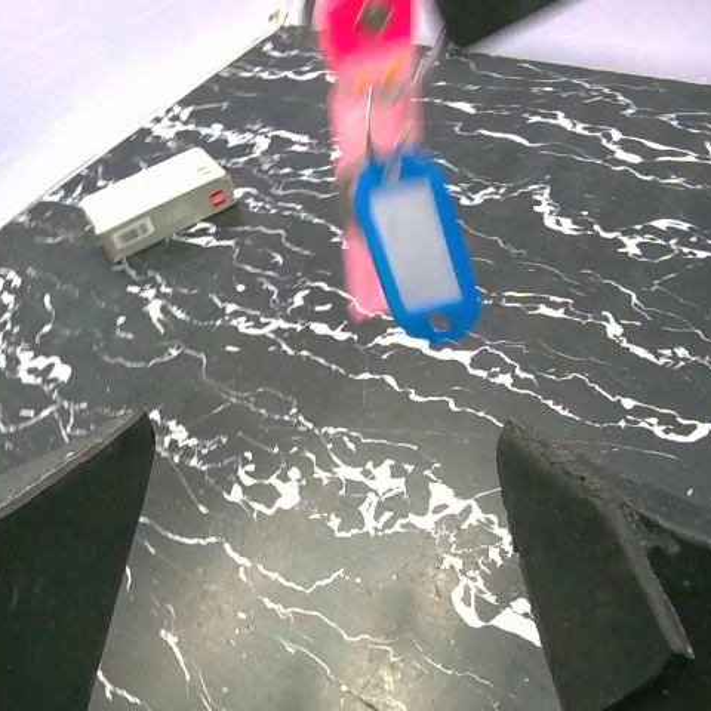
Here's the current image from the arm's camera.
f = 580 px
depth check: moving the white box at x=159, y=202 to the keys, does it go closer to the camera or farther from it?
Answer: closer
Which direction, right or left, would a robot push the keys to get it to the white box at x=159, y=202?
Answer: left
Is the white box at x=159, y=202 more than 5 inches wide? True or false?
Answer: false
